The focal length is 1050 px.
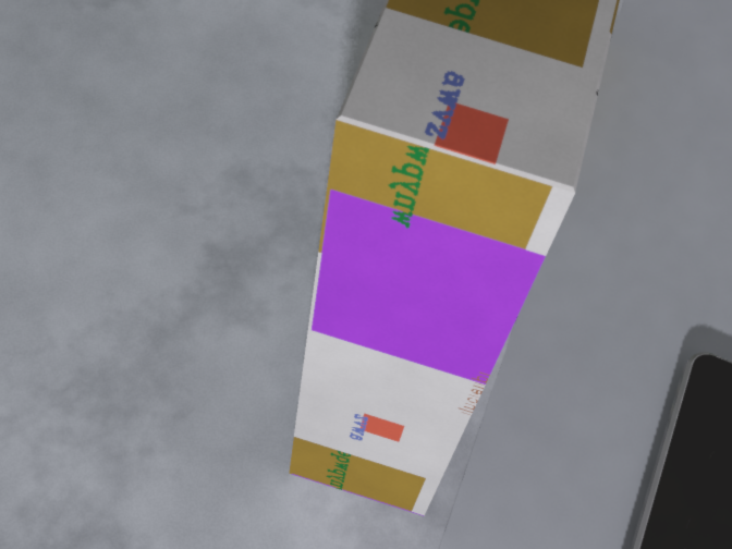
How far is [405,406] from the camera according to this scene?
329 millimetres

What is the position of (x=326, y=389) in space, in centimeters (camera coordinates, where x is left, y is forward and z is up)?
(1.3, 33.5, -3.7)

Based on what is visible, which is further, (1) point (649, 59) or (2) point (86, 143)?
(1) point (649, 59)

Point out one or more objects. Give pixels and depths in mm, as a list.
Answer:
- box [438,228]: 249 mm

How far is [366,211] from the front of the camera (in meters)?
0.252

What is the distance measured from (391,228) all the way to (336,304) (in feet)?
0.144

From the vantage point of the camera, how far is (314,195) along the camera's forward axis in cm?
47.4

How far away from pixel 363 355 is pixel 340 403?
1.42 inches

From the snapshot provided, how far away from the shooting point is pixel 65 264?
0.441m

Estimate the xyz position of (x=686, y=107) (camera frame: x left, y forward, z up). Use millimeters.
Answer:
(-163, 529, 85)

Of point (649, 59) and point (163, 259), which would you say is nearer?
point (163, 259)

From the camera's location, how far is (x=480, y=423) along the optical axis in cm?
42.4

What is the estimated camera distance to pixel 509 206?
0.769 ft

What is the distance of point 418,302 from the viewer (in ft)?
0.911

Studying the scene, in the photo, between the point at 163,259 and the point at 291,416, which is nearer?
the point at 291,416

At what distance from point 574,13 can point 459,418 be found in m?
0.132

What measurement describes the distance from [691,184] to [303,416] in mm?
247

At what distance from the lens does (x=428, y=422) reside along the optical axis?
333 millimetres
